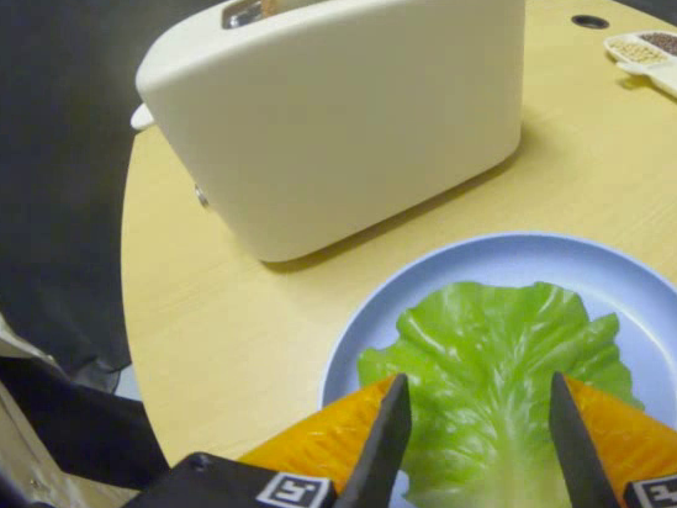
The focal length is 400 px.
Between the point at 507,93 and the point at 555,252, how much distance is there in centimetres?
12.0

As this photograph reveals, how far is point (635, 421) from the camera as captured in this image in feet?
0.282

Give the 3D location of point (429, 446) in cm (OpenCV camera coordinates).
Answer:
(2.9, 8.9, 14.3)

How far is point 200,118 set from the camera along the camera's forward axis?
170 mm

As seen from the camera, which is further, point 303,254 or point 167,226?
point 167,226

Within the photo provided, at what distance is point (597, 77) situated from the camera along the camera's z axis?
32.1 centimetres

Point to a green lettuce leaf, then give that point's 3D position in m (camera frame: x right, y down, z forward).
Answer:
(485, 385), at (0.054, 0.061, 0.145)

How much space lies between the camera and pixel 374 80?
0.597 feet

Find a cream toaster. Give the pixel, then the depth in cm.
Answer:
(337, 109), 19.0 cm

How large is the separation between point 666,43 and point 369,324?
49.8cm

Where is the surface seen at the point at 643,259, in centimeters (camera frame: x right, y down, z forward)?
(19.4, 0.7, 20.8)

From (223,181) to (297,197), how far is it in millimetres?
47

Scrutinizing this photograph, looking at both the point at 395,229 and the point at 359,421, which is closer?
the point at 359,421

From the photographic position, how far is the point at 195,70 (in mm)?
151

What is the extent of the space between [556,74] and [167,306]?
449 mm

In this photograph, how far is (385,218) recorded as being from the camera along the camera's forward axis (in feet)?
0.894

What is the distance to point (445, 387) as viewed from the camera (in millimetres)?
151

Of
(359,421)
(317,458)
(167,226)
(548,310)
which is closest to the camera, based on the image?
(317,458)

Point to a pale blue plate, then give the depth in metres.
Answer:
(670,324), 0.155 metres

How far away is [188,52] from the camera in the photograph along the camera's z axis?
0.154 meters
